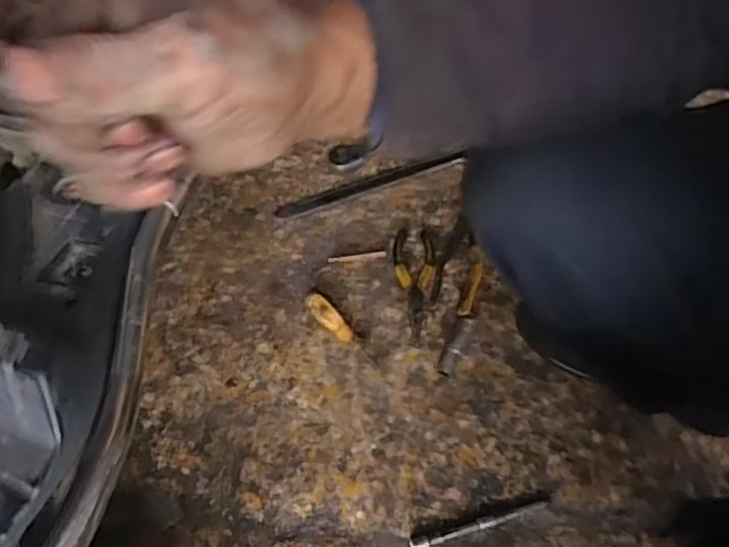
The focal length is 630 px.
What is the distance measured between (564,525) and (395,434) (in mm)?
198

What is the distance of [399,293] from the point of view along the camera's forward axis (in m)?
0.81

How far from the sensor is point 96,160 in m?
0.21

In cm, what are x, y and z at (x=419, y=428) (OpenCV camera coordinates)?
(6.2, 17.7, 71.3)

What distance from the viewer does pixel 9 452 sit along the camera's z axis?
28.1 cm

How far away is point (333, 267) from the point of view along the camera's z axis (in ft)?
2.73

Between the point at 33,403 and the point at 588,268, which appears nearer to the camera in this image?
the point at 33,403

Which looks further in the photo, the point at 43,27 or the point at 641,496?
the point at 641,496

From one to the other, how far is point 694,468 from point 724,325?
0.37 metres

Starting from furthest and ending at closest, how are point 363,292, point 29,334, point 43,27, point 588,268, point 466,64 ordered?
point 363,292
point 588,268
point 29,334
point 466,64
point 43,27

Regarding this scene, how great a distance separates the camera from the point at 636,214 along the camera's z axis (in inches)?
15.10

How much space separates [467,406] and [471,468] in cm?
7.3

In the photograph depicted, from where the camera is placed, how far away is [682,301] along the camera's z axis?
0.41m

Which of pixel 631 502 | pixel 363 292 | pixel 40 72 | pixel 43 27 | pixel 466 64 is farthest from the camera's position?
pixel 363 292

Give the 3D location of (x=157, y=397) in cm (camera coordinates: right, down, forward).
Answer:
(-24.5, 14.8, 72.6)

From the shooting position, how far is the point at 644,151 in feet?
1.16

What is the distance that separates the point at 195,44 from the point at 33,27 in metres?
0.05

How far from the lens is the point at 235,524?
2.130 ft

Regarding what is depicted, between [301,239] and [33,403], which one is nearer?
[33,403]

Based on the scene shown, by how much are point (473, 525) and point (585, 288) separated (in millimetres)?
338

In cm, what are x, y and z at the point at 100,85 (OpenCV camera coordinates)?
(-7.5, -5.3, 17.8)

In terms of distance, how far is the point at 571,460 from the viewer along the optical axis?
2.276 ft

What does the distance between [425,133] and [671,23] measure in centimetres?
11.6
